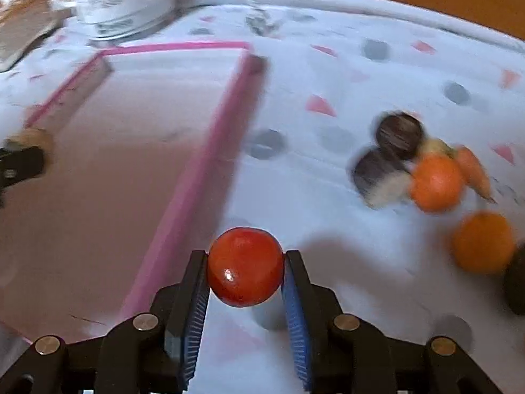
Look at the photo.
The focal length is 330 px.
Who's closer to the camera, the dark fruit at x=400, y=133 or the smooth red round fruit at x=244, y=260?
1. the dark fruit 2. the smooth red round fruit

2. the smooth red round fruit

